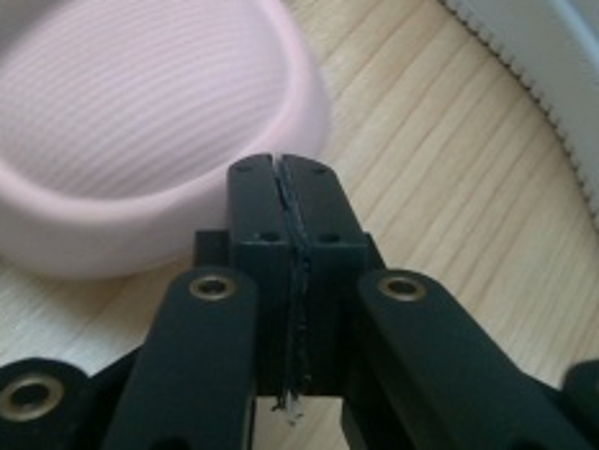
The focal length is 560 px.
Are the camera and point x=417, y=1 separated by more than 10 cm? Yep
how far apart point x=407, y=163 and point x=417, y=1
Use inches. Approx. 2.5 in
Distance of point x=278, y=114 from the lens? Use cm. Approx. 11.3 cm
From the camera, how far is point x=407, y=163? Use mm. Approx. 166 mm
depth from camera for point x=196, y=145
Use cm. Approx. 10.8 cm
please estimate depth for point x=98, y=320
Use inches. Approx. 5.1 in
